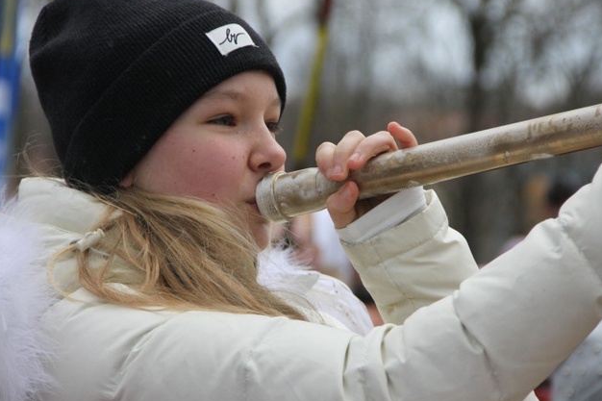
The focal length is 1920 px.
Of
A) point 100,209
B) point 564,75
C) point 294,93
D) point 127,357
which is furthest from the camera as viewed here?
point 294,93

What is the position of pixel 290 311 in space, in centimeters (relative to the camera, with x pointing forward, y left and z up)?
(358, 2, -21)

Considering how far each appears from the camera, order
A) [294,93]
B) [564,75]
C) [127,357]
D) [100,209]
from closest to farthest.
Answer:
[127,357]
[100,209]
[564,75]
[294,93]

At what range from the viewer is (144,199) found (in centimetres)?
383

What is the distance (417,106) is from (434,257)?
3317 centimetres

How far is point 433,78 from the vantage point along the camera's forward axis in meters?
33.4

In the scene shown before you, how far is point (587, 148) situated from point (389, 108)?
3655cm

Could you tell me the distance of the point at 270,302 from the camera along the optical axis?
3533 mm

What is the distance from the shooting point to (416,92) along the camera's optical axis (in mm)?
35651

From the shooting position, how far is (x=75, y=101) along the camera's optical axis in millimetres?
4079

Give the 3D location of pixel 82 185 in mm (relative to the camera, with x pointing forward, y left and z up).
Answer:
(4095, 467, 33)

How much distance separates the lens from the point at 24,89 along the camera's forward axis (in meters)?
34.2

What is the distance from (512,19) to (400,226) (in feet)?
86.2

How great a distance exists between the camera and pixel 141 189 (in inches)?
155

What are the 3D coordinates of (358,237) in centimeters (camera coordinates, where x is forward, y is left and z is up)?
(368, -11, -7)

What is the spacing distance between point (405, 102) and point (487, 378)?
34938 mm

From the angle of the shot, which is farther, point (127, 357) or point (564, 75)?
point (564, 75)

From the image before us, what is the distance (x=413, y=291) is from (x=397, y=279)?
0.19ft

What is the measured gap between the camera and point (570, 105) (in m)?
30.7

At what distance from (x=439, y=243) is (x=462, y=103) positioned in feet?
97.9

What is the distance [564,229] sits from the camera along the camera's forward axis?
106 inches

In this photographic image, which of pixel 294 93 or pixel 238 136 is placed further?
pixel 294 93

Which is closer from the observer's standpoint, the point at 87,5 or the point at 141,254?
the point at 141,254
